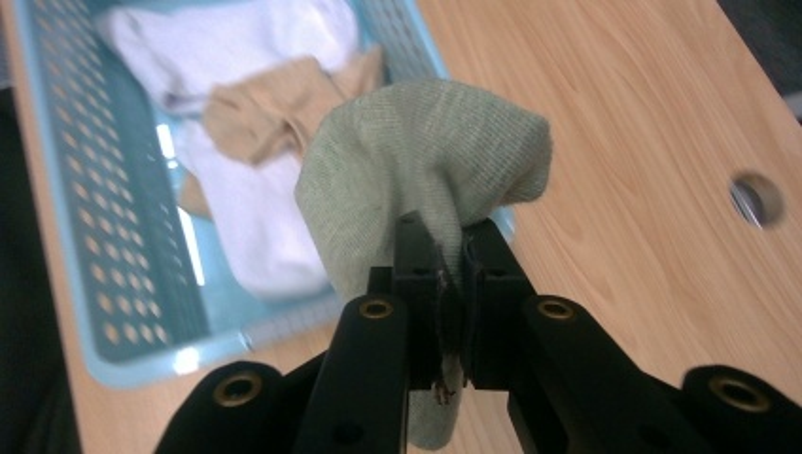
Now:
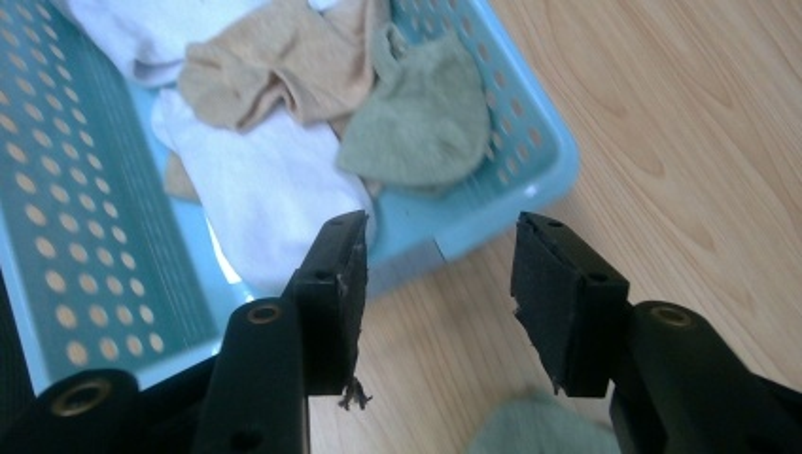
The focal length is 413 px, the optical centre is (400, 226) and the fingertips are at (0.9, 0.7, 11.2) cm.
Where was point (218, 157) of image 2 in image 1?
[233, 185]
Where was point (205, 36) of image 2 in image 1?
[228, 80]
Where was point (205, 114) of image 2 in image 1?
[223, 146]
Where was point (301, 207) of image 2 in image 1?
[297, 235]
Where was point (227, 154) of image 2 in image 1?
[242, 183]
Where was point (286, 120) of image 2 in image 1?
[293, 162]
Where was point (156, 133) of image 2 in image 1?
[177, 155]
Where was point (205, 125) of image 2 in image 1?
[223, 156]
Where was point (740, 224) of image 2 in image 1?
[633, 283]
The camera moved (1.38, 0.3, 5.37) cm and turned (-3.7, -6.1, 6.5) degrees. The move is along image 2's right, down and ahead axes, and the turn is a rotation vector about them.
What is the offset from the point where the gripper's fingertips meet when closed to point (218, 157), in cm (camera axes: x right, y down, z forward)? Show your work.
Same point in image 1: (233, 185)
Lens distortion: small
Without the rotation = (233, 185) rotated by (3.7, 6.1, -6.5) degrees = (276, 176)
Disparity in x = 276 - 218 = 58 px
Pixels from centre = 276 - 400 = -124 px
Depth = (focal length * move right - pixels from centre * move ahead) / disparity = (413 * 1.38 - (-124) * 5.37) / 58 = (569.94 - (-665.88)) / 58 = 1235.82 / 58 = 21.3 cm
Right of the camera = (x - centre x) * depth / focal length = (218 - 400) * 21.3 / 413 = -9.4 cm
Down from the camera = (y - centre y) * depth / focal length = (157 - 226) * 21.3 / 413 = -3.6 cm
From the fingertips = (right, down, depth) - fingertips = (-9.4, -3.6, 21.3) - (0.9, 0.7, 11.2) = (-10.3, -4.3, 10.1) cm
Would closing now pinch that exact spot? no
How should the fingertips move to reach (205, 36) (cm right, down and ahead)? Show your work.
Same point in image 1: (228, 80)
Lens distortion: small
Without the rotation = (228, 80) rotated by (3.7, 6.1, -6.5) degrees = (258, 74)
Disparity in x = 258 - 205 = 53 px
Pixels from centre = 258 - 400 = -142 px
Depth = (focal length * move right - pixels from centre * move ahead) / disparity = (413 * 1.38 - (-142) * 5.37) / 53 = (569.94 - (-762.54)) / 53 = 1332.48 / 53 = 25.1 cm
Right of the camera: about -12.0 cm
Down from the camera: about -11.7 cm
From the fingertips = (right, down, depth) - fingertips = (-12.0, -11.7, 25.1) - (0.9, 0.7, 11.2) = (-12.9, -12.4, 13.9) cm
Would closing now pinch that exact spot? no
